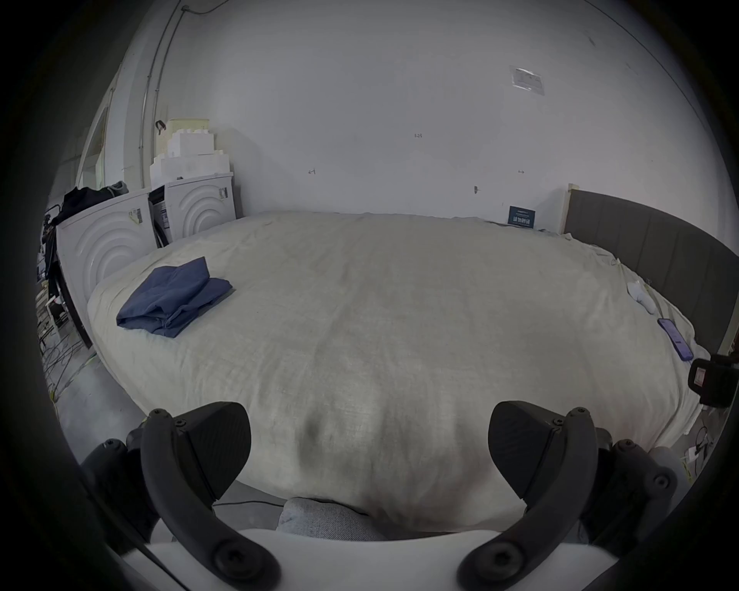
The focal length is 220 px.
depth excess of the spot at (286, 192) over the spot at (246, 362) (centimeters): 107.1
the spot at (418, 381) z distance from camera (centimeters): 20.1
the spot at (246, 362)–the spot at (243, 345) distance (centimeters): 3.2
